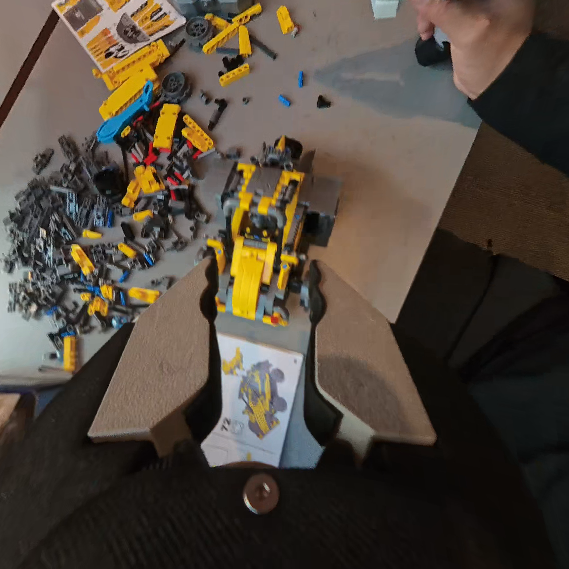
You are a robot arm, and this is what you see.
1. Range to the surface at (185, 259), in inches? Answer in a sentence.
From where the picture was taken, the surface at (185, 259) is about 13.2 inches away.
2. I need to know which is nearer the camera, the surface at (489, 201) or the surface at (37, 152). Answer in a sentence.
In the depth comparison of the surface at (489, 201) and the surface at (37, 152), the closer one is the surface at (37, 152).
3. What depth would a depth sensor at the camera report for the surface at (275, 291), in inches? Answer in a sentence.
From the viewpoint of this photo, the surface at (275, 291) is 11.0 inches away.
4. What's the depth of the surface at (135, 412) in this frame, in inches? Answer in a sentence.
Measured from the camera, the surface at (135, 412) is 2.5 inches away.
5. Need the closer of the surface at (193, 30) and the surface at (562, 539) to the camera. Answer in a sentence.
Comparing the surface at (193, 30) with the surface at (562, 539), the nearer to the camera is the surface at (562, 539).
